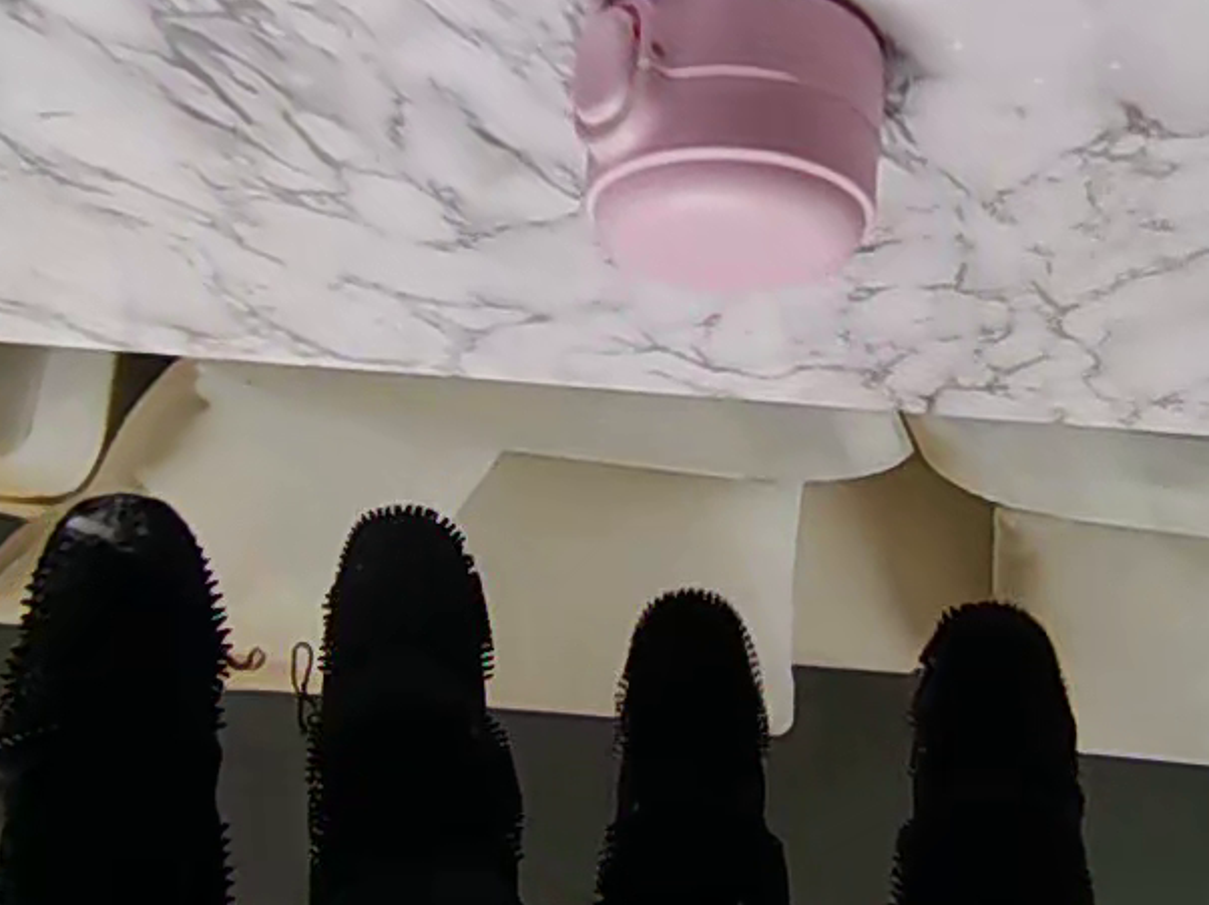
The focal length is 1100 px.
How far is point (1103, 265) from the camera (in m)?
0.348
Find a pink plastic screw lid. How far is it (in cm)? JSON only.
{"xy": [723, 93], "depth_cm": 21.3}
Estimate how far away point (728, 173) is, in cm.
21.7
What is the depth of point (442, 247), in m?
0.372
